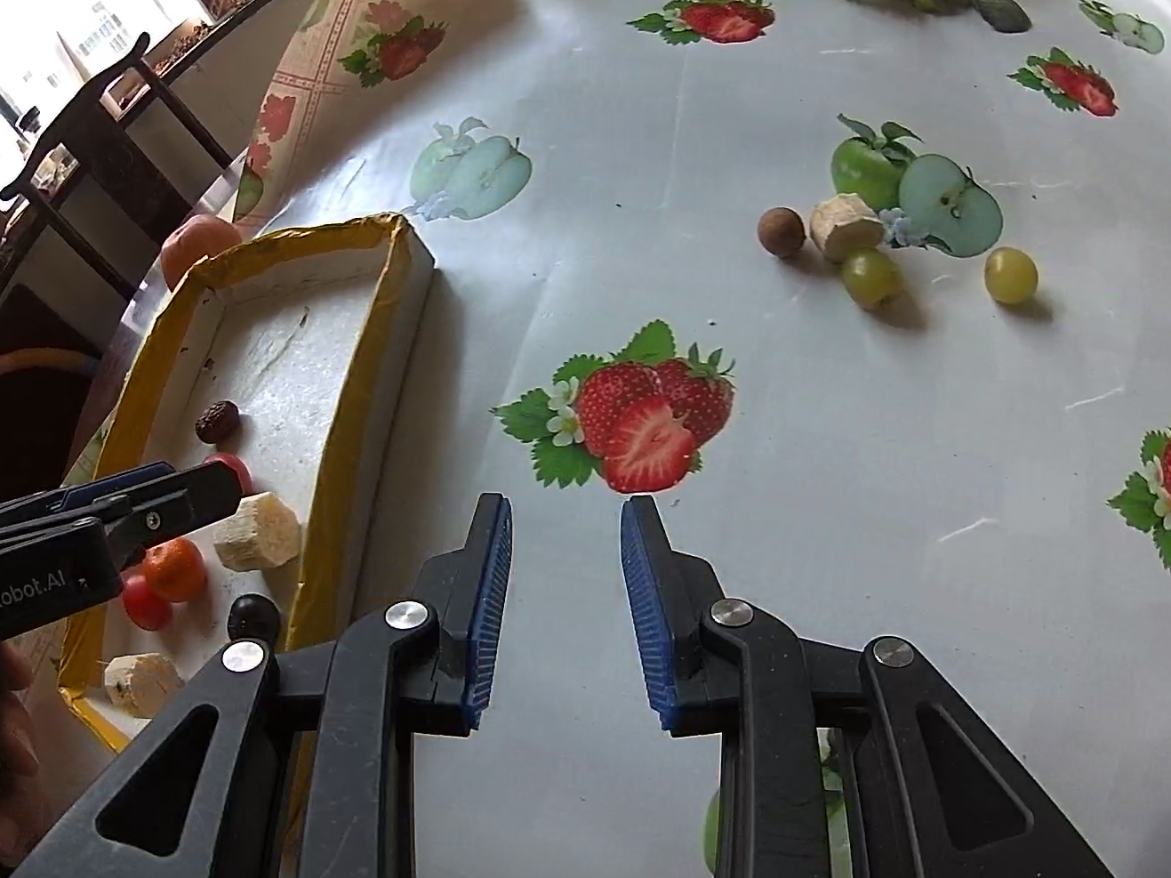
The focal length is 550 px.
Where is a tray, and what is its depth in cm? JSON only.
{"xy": [300, 325], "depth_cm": 30.4}
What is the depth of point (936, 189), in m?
0.21
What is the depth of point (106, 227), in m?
0.86
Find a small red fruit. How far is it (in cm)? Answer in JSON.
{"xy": [650, 446], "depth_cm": 20.3}
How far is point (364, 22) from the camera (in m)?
0.39
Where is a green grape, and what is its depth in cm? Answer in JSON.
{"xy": [872, 277], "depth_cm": 18.8}
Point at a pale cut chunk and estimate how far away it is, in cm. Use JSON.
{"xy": [260, 537], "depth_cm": 19.8}
